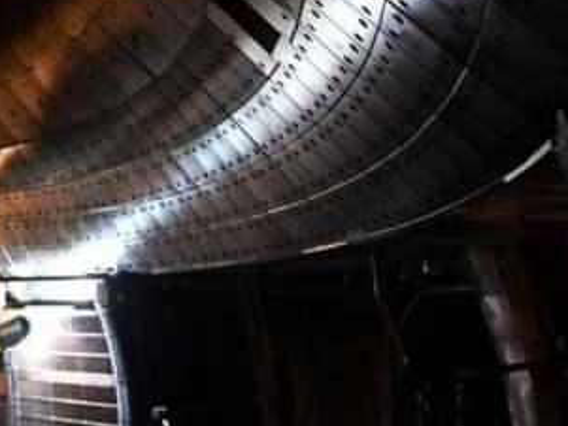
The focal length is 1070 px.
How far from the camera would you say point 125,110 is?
16.9 ft

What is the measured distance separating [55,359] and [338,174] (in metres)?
3.36

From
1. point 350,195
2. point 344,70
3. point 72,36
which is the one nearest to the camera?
point 344,70

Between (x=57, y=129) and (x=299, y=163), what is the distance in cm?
178

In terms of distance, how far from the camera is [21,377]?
7.13 m

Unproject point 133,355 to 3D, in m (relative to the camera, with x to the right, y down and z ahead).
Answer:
(-0.88, 0.83, 6.24)

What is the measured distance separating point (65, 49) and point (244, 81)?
126 centimetres

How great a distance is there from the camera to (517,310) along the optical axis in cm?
456

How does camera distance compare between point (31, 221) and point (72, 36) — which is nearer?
point (72, 36)

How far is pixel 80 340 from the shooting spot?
6.57 m

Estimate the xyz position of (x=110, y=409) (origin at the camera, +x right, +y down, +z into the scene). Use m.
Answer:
(-1.05, 1.19, 6.49)

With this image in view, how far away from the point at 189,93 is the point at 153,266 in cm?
170

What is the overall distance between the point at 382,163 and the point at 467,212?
13.4 inches

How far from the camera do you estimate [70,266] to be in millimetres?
6447

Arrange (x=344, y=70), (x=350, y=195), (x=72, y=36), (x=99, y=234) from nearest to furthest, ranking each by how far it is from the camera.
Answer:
(x=344, y=70) < (x=350, y=195) < (x=72, y=36) < (x=99, y=234)

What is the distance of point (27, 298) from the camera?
22.1 ft

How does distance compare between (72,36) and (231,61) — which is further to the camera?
(72,36)

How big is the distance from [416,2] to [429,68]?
0.27 metres

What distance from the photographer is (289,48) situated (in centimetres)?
373

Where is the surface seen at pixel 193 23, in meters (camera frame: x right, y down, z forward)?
(-0.37, -0.77, 4.31)

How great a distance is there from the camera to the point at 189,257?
5.82 m

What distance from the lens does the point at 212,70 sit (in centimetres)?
441

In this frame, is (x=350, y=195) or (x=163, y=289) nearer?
(x=350, y=195)
